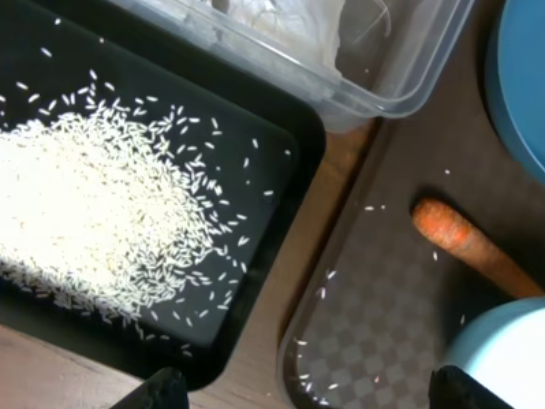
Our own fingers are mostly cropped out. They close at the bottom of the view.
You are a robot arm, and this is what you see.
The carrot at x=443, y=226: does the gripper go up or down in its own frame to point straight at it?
Down
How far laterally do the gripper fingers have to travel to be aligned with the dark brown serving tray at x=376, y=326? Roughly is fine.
5 centimetres to the right
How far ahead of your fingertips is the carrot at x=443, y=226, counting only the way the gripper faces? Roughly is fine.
About 21 centimetres
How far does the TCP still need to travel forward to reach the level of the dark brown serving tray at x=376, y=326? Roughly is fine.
About 19 centimetres
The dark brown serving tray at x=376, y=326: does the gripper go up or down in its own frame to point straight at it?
Down
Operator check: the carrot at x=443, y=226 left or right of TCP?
Right
